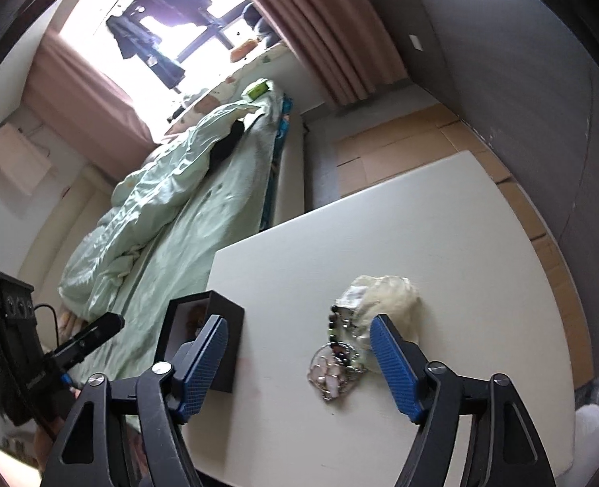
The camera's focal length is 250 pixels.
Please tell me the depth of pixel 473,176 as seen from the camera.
Maybe 0.220 metres.
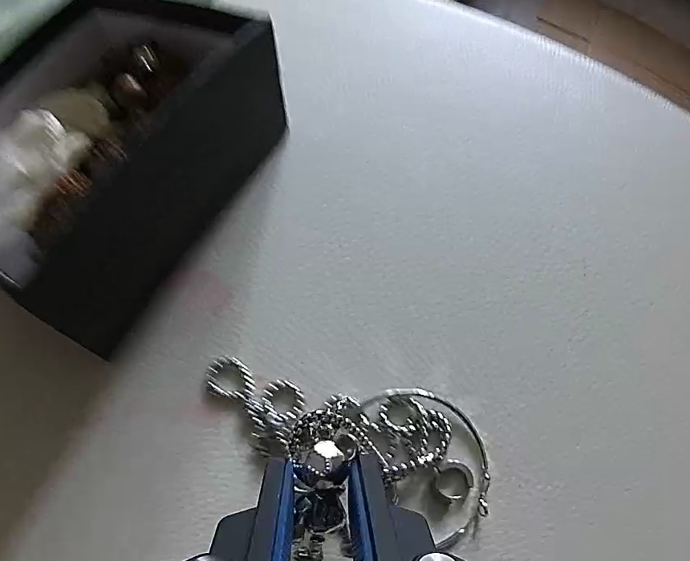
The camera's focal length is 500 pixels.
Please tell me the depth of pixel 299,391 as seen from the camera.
Maybe 0.151 metres.
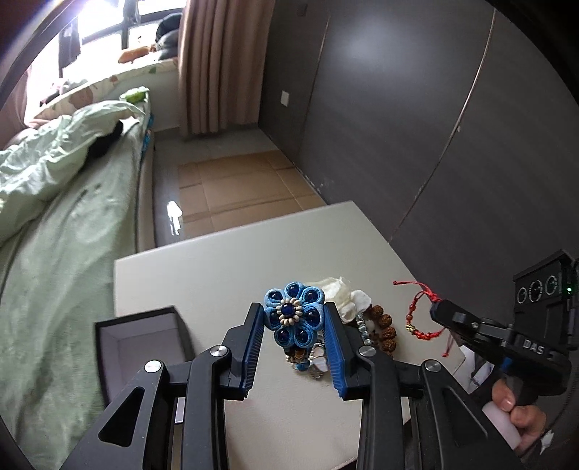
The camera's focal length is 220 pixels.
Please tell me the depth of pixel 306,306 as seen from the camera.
Maybe 0.120 metres.
